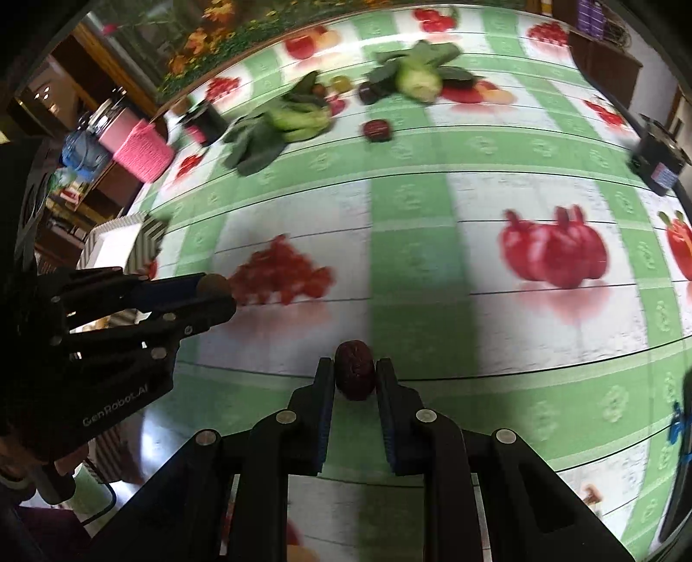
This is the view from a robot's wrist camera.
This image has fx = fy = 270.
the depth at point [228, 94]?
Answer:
It's roughly 0.336 m from the lens.
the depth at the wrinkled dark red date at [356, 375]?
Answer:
It's roughly 0.116 m from the lens.
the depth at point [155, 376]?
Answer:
It's roughly 0.077 m from the lens.
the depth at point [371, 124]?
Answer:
It's roughly 0.185 m from the lens.
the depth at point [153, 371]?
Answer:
It's roughly 0.077 m from the lens.
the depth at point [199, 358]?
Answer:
It's roughly 0.176 m from the lens.
